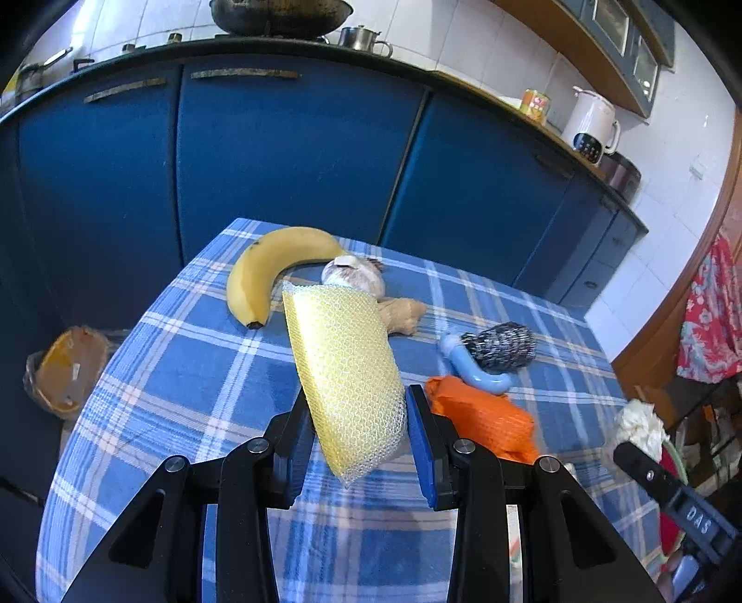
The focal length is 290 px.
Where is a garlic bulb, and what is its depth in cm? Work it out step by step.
Location: (346, 271)
Edges: (325, 266), (383, 282)
Size in the image = √((383 − 325)² + (282 − 266)²) = 60 px
True size ≈ 5.1 cm
Distance = focal length × true size ÷ size in the image = 290 × 5.1 ÷ 60 = 24.6 cm
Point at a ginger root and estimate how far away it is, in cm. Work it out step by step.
Location: (400, 315)
Edges: (402, 298), (402, 333)
Size in the image = 333 − 298 = 35 px
True size ≈ 2.9 cm
Distance = focal length × true size ÷ size in the image = 290 × 2.9 ÷ 35 = 24.0 cm
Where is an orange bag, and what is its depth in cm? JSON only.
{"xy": [482, 417], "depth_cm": 13.8}
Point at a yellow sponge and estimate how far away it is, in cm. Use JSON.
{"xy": [348, 373], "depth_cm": 10.9}
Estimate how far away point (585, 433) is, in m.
0.202
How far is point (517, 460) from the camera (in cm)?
12.4
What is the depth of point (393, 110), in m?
0.363
